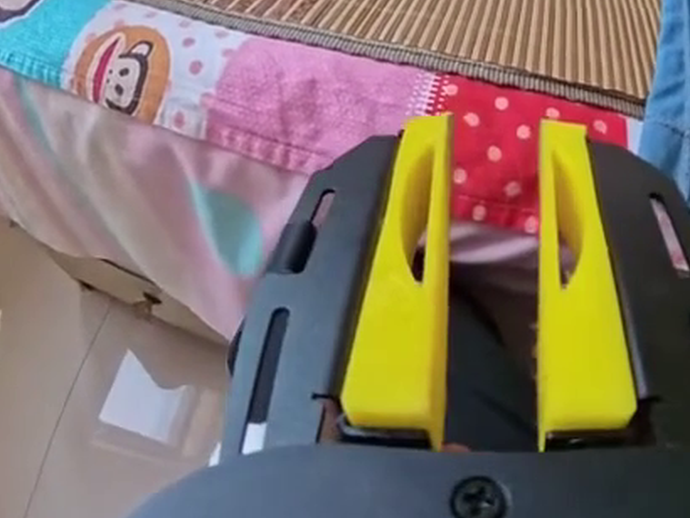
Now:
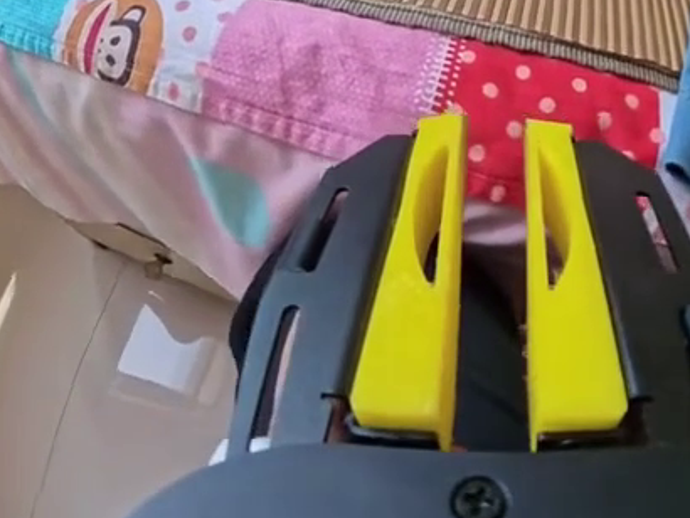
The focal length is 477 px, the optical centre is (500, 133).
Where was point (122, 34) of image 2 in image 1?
[130, 66]
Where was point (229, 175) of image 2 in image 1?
[228, 203]
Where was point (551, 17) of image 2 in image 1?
[526, 54]
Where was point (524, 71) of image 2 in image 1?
[502, 102]
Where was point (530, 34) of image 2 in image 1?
[508, 69]
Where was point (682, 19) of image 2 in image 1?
[648, 53]
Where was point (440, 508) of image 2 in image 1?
on the gripper
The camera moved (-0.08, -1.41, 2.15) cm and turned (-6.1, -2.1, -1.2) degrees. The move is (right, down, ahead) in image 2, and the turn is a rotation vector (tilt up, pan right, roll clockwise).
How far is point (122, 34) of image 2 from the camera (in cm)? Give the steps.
In image 1: (130, 66)
Lens distortion: too large to triangulate
Depth by eye ≈ 20.9 cm
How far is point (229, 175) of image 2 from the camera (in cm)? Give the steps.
In image 1: (228, 203)
Lens distortion: too large to triangulate
Depth by eye ≈ 23.9 cm
